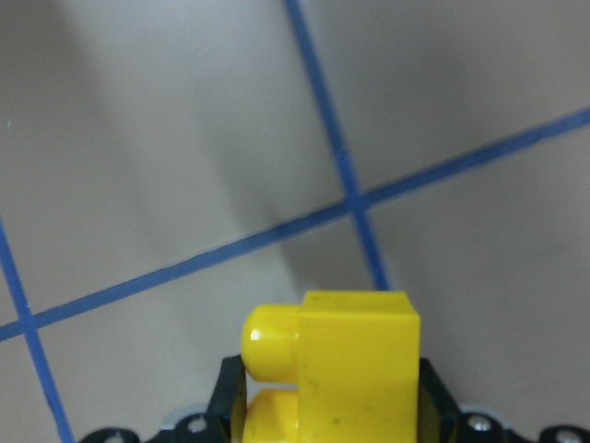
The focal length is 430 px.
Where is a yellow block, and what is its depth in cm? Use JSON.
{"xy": [347, 346], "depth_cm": 13.6}
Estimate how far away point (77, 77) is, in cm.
29.1
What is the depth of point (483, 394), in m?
0.279
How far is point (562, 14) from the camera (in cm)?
26.7
